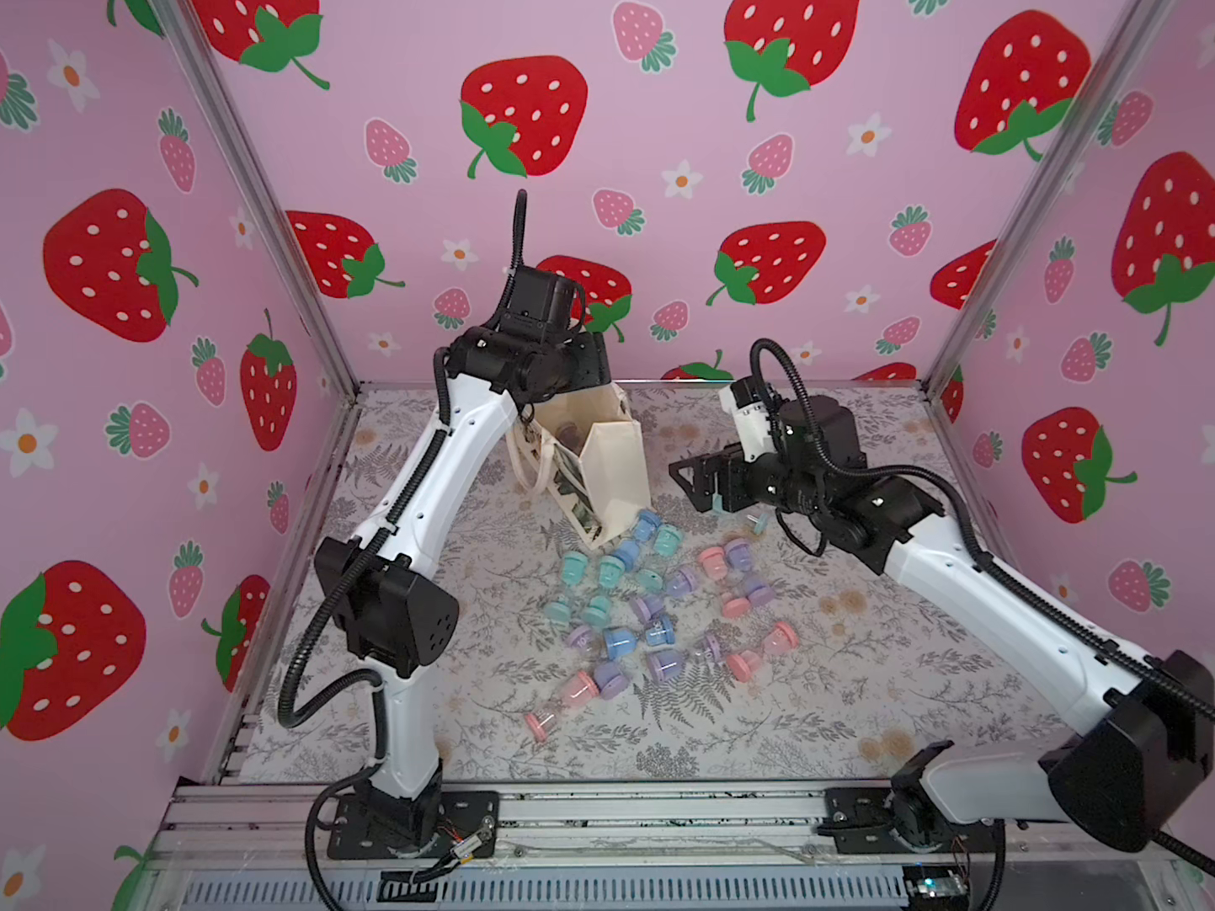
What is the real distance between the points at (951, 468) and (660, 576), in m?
0.59
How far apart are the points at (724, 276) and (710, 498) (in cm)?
53.5
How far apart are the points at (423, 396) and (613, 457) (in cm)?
50.6
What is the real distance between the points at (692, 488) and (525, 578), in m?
0.39
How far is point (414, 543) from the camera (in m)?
0.50
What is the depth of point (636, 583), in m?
0.96
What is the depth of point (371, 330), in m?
1.17
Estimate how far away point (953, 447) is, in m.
1.21
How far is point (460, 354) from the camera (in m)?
0.58
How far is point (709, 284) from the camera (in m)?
1.10
